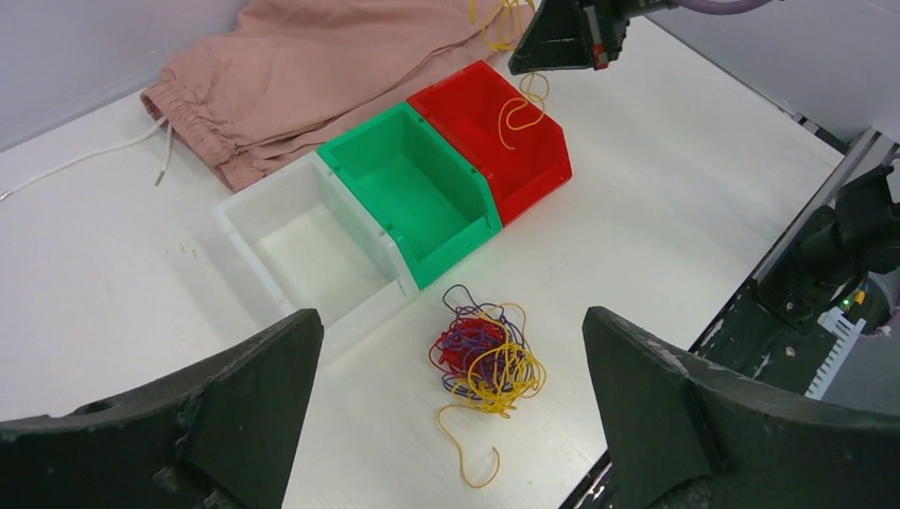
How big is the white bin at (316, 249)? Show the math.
True size ≈ 18.5 cm
Edge pixels: (262, 179), (373, 327)
Size in pixels = √((373 − 262)² + (327 − 179)²) = 185 px
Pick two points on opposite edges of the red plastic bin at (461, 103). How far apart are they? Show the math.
True size ≈ 18.2 cm
Edge pixels: (454, 74), (546, 195)
Size in pixels = √((546 − 454)² + (195 − 74)²) = 152 px
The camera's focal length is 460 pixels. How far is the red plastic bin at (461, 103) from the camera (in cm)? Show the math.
Distance from the camera = focal length × true size / size in pixels = 460 × 18.2 / 152 = 55.1 cm
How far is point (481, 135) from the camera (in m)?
0.608
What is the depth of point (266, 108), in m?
0.538
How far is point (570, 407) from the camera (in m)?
0.467
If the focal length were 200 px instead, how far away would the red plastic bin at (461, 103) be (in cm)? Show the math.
Distance from the camera = focal length × true size / size in pixels = 200 × 18.2 / 152 = 23.9 cm
